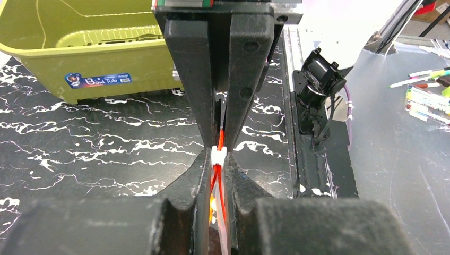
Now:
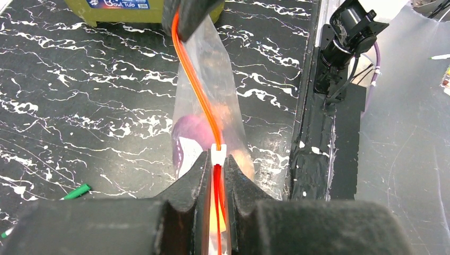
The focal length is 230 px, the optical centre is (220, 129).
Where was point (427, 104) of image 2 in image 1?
[400, 127]
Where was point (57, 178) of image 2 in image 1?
out of view
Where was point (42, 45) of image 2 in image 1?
[20, 131]
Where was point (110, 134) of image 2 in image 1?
hidden
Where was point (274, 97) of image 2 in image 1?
[265, 146]
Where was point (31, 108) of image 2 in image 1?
[11, 203]
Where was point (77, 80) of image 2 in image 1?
[62, 162]
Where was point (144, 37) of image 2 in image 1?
[127, 108]
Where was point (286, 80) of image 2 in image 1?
[272, 127]
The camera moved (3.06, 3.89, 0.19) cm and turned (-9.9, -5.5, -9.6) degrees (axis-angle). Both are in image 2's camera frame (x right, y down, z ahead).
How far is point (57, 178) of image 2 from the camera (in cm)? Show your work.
In image 1: out of view, so can't triangulate
Depth by eye: about 40.0 cm
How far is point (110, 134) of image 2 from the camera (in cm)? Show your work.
In image 1: hidden, so can't triangulate
Depth by eye: about 43.4 cm
